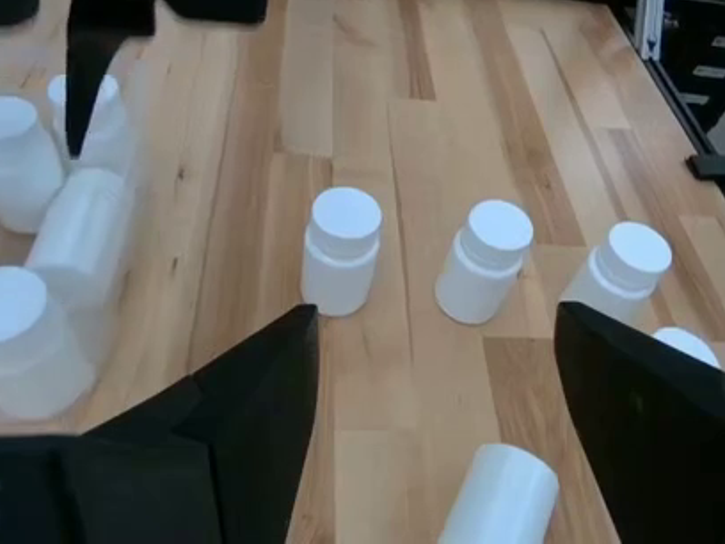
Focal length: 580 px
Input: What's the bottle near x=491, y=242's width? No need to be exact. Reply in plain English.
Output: To fit around the bottle near x=491, y=242, the fingers should spread 4 cm.
